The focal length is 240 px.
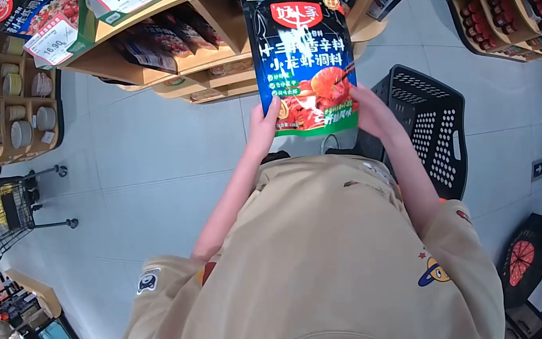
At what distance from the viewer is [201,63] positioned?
27.60 inches

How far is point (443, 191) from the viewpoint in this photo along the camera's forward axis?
0.840m

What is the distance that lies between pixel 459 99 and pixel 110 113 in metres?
2.211

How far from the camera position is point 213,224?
390 millimetres

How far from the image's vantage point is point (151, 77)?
2.321 ft

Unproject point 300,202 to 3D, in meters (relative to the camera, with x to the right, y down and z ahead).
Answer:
(0.039, 0.044, 0.317)

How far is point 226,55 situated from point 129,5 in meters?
0.426

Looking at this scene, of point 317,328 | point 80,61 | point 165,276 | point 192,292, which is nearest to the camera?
point 317,328

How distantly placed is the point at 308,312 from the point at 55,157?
2.678 metres

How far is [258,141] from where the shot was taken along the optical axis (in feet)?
1.268

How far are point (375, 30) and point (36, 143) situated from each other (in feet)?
8.278

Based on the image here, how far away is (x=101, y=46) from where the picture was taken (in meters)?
0.416

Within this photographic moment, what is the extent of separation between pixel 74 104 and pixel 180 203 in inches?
56.74

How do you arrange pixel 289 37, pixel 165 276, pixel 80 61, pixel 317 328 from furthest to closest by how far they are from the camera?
pixel 80 61
pixel 289 37
pixel 165 276
pixel 317 328

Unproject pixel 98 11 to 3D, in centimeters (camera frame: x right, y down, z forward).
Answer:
(-28.5, -26.7, 26.3)

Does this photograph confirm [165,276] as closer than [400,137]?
Yes

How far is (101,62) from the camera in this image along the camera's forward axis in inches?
18.40

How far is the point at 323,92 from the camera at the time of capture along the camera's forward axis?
0.379 m

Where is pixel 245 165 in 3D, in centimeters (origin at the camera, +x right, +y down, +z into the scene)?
(-4.2, -0.7, 39.1)

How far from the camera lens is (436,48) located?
1.237 metres

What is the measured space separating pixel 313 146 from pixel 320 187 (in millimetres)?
1044

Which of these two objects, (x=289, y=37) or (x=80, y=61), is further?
(x=80, y=61)

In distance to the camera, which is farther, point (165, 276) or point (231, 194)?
point (231, 194)
